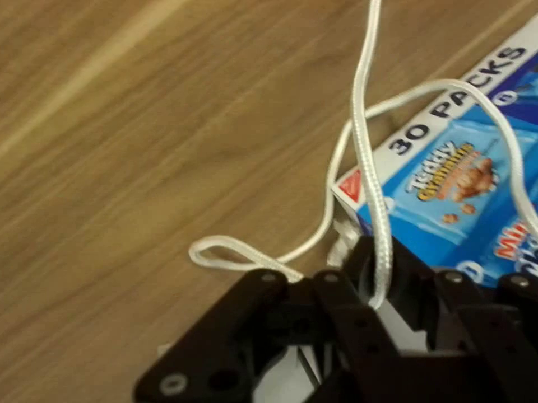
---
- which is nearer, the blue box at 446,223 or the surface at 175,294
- the blue box at 446,223
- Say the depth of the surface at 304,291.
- 12 cm
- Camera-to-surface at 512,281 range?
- 12 cm
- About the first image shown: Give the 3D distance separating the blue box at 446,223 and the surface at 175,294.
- 22 cm
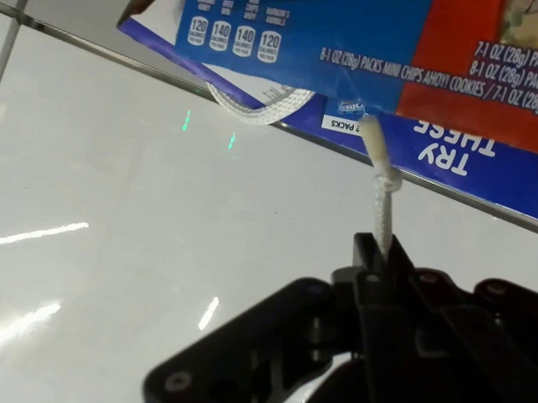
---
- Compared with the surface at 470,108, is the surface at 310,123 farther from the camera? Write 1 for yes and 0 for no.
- 1
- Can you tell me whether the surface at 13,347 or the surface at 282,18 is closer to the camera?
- the surface at 282,18
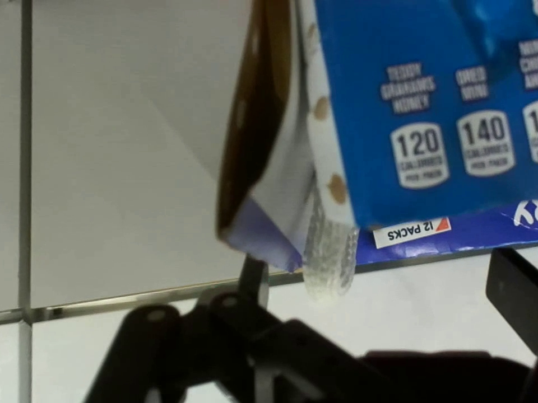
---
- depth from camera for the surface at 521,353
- 23 cm
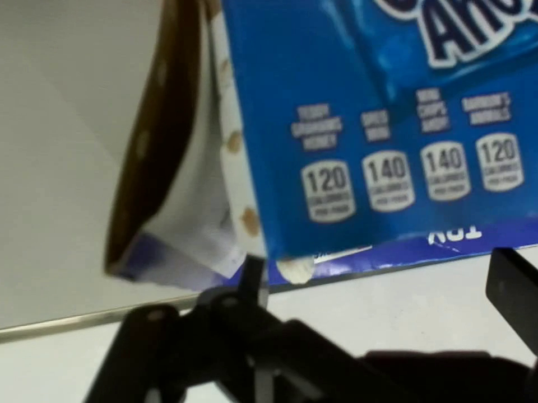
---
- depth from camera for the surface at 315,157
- 10 cm
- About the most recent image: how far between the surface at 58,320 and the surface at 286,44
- 24 cm
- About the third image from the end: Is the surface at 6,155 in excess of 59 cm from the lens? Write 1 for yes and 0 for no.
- 0
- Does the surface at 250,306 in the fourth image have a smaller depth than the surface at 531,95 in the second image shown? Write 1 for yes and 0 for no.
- 1
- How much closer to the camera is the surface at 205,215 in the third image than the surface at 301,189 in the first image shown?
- 6 cm
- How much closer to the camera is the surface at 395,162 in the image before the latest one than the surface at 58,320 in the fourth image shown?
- 17 cm
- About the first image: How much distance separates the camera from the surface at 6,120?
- 24 cm
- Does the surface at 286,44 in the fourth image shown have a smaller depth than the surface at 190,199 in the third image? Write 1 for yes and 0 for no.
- 1
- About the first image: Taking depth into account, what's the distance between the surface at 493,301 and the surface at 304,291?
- 6 cm
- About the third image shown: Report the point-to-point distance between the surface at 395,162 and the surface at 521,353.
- 22 cm
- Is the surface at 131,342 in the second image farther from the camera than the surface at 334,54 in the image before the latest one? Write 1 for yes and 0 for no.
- 1
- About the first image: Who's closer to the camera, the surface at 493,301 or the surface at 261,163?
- the surface at 493,301
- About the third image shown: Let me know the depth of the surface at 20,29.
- 31 cm
